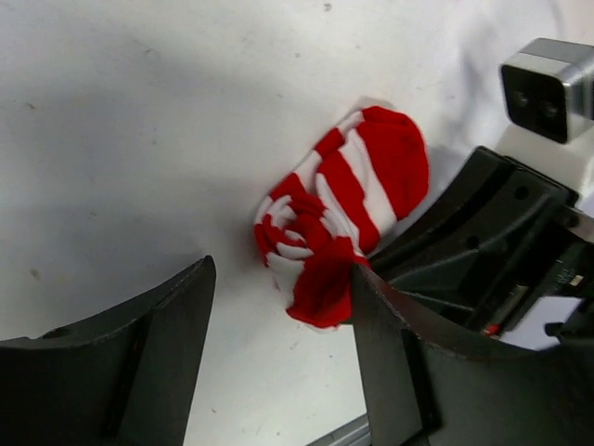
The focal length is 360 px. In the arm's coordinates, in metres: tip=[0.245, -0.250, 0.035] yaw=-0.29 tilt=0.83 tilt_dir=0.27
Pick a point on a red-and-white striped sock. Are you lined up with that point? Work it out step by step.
Red-and-white striped sock: pixel (362, 180)
Going straight down, the gripper lands at: (259, 254)
Gap right in the image ~ 0.057 m
Gap up in the image ~ 0.022 m
Image right, in the arm's axes = (cos(yaw), sin(yaw)) = (cos(-0.29), sin(-0.29)) = (0.958, -0.286)
Image up, in the arm's axes = (-sin(yaw), cos(yaw)) = (0.286, 0.958)
Move = gap right * image right + gap up * image up = 0.057 * (0.958, -0.286) + 0.022 * (0.286, 0.958) = (0.061, 0.005) m
Target = tip + move = (0.245, -0.250) + (0.061, 0.005) = (0.306, -0.245) m
Length of the move = sqrt(0.061**2 + 0.005**2) = 0.061 m
Lined up (within 0.02 m)? 0.061 >= 0.02, so no
